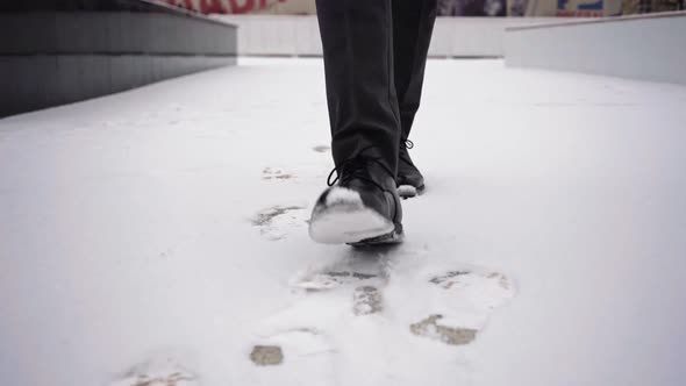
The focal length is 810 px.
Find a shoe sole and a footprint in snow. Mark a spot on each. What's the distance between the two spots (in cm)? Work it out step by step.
Shoe sole: at (348, 224), depth: about 97.4 cm
Footprint in snow: at (461, 304), depth: about 95.3 cm
Difference across the image: about 16.2 cm
Depth difference = 97.4 - 95.3 = 2.1 cm
Total distance = sqrt(difference across the image^2 + depth difference^2) = sqrt(16.2^2 + 2.1^2) = 16.3 cm
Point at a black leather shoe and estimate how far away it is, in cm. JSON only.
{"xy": [358, 206], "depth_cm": 96.7}
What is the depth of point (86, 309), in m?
0.949
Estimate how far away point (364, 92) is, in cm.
106.9
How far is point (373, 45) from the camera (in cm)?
106.5
